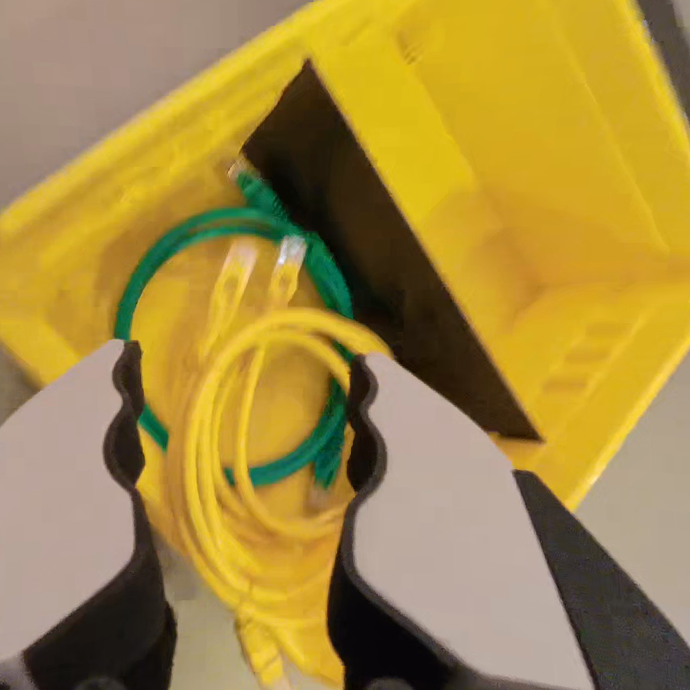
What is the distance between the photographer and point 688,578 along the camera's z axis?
0.481 m

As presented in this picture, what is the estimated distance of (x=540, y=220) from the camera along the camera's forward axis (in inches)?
14.75

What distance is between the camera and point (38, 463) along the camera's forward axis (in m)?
0.080

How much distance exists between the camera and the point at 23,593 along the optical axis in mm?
60

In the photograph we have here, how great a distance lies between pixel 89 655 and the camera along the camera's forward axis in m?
0.059

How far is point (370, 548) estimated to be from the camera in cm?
7.6

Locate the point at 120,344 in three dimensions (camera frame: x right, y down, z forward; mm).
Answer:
(-50, 1, 114)

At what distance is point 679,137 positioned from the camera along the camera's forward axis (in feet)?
1.023

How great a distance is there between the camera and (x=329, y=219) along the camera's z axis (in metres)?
0.275

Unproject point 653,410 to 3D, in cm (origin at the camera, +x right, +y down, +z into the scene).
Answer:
(22.3, 5.5, 47.1)

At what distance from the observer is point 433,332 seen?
0.920 feet

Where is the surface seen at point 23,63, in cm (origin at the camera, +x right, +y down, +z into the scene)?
(-14.1, -12.0, 23.2)
